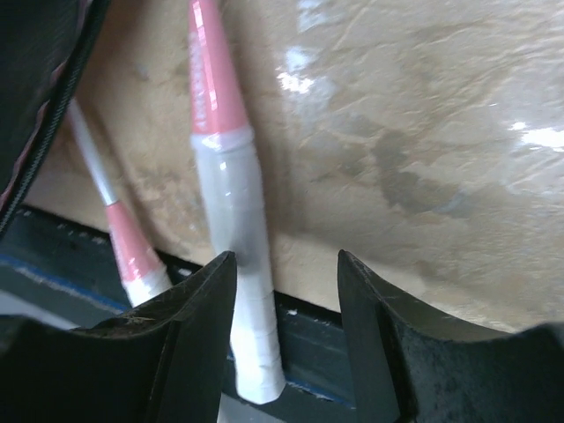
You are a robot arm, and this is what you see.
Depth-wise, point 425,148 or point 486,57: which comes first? Point 486,57
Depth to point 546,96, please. 0.109 meters
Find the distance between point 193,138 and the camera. 0.138 meters
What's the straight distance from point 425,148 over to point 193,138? 0.090 meters
